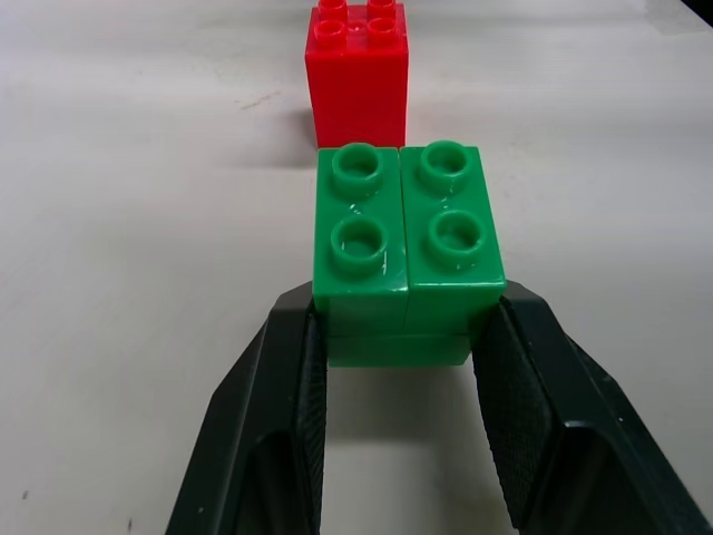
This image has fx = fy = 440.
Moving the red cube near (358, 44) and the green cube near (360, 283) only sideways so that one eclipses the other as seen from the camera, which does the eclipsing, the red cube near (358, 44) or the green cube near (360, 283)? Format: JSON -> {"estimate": "the green cube"}
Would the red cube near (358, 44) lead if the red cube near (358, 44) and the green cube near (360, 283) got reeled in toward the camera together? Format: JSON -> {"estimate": "no"}
